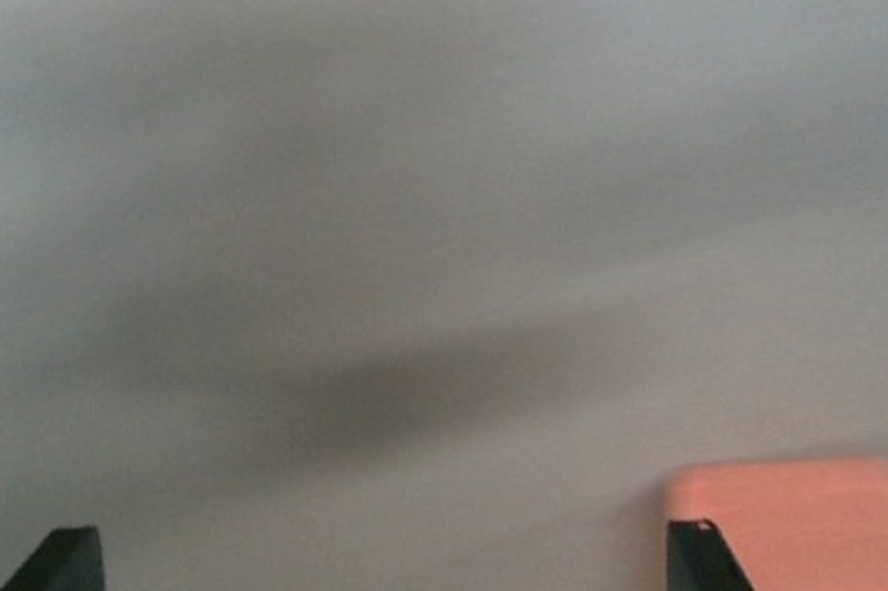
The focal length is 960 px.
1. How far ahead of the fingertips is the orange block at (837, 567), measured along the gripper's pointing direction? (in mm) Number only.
63
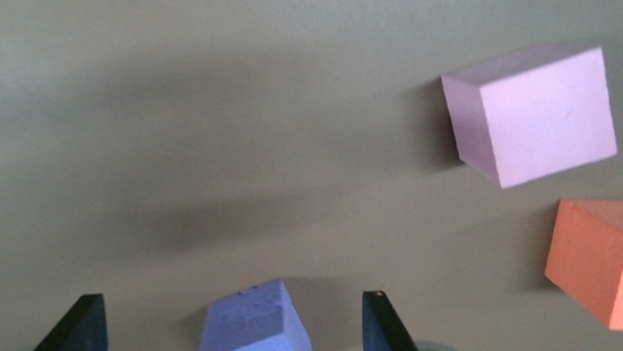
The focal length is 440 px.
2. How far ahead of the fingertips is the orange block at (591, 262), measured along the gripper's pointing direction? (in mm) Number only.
102
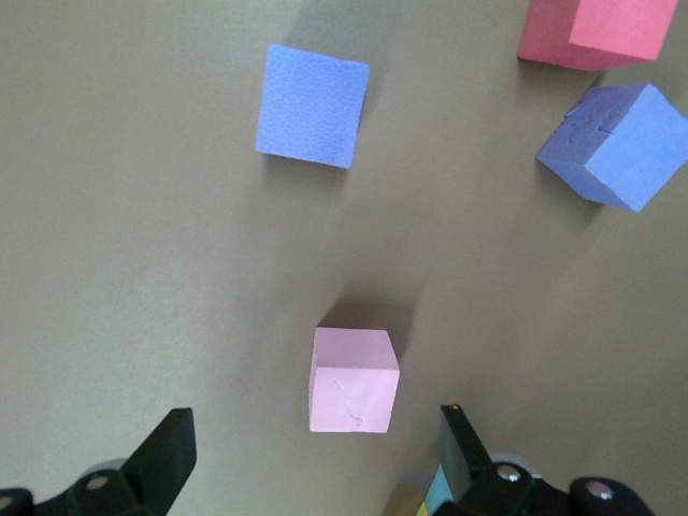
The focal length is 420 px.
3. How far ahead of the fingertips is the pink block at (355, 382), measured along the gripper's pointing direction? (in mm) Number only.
141
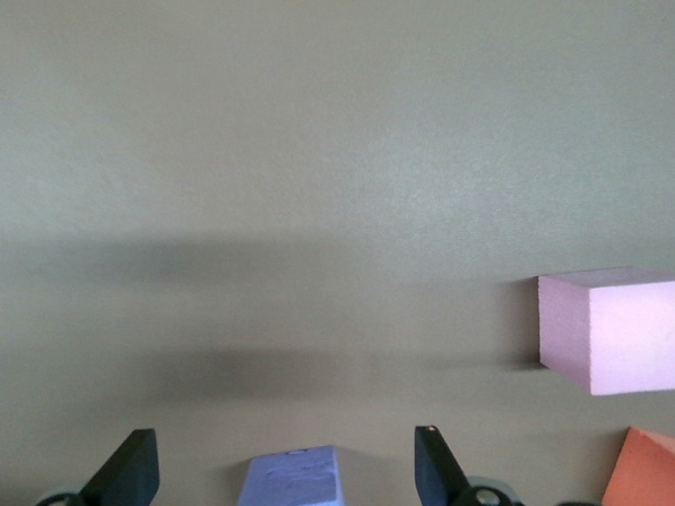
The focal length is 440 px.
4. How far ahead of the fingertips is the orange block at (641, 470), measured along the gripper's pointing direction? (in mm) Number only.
105
